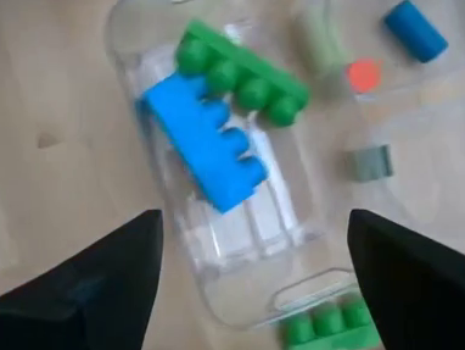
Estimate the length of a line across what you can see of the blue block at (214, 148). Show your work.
True size ≈ 12.8 cm
Edges: (168, 76), (247, 198)
Size in the image = √((247 - 168)² + (198 - 76)²) = 145 px
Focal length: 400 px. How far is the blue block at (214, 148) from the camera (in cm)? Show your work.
Depth = focal length · true size / size in the image = 400 · 12.8 / 145 = 35.3 cm
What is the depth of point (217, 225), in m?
0.387
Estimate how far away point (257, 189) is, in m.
0.392
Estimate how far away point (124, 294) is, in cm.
7.5
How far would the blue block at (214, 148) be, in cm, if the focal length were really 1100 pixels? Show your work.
Depth = focal length · true size / size in the image = 1100 · 12.8 / 145 = 97.1 cm
